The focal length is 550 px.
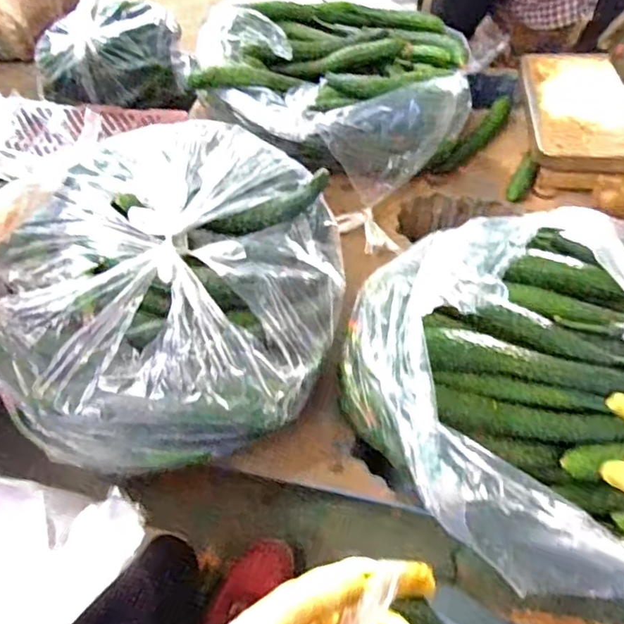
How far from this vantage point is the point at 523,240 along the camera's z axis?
590 millimetres

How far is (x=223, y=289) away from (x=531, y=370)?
356mm

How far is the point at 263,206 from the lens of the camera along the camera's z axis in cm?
70.0

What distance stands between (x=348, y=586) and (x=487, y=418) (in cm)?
35.3

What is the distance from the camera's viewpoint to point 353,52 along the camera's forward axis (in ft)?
3.344

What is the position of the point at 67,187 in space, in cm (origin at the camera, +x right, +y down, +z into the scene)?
(-31.5, -16.1, 71.4)

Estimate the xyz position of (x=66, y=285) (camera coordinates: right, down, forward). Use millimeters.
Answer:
(-276, -30, 623)

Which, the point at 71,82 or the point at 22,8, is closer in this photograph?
the point at 71,82

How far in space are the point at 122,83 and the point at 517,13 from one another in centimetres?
90.4

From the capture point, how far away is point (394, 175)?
0.977m

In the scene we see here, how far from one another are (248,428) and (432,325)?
229mm

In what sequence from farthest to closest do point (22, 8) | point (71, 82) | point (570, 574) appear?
point (22, 8), point (71, 82), point (570, 574)

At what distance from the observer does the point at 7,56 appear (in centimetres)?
160.7

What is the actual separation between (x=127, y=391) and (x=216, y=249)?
195 mm

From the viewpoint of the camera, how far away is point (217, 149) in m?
0.743

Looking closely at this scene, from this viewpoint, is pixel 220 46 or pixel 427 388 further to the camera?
pixel 220 46

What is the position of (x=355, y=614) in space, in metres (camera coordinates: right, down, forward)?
(0.026, 0.183, 0.335)

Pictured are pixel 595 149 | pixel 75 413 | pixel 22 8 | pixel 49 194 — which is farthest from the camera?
pixel 22 8

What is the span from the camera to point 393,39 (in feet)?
3.365

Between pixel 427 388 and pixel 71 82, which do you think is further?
pixel 71 82

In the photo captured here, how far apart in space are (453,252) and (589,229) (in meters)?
0.197

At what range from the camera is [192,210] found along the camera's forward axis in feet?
2.166

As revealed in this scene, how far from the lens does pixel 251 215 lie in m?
0.699
